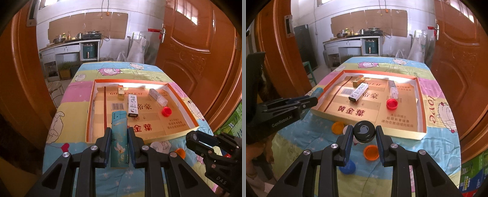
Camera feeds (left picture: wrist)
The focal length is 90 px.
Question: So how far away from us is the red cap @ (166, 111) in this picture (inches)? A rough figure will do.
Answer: Looking through the camera, the red cap @ (166, 111) is about 10 inches away.

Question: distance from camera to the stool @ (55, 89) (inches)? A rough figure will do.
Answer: The range from the camera to the stool @ (55, 89) is 37 inches.

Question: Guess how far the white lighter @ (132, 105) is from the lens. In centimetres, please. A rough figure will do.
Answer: Along the camera's viewing axis, the white lighter @ (132, 105) is 25 centimetres out.

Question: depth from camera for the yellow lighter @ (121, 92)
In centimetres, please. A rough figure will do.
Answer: The z-distance from the camera to the yellow lighter @ (121, 92) is 28 centimetres.

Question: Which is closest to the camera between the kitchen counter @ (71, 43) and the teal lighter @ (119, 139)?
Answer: In the comparison between the kitchen counter @ (71, 43) and the teal lighter @ (119, 139), the closer to the camera is the teal lighter.

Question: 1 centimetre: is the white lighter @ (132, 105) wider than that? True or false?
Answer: True

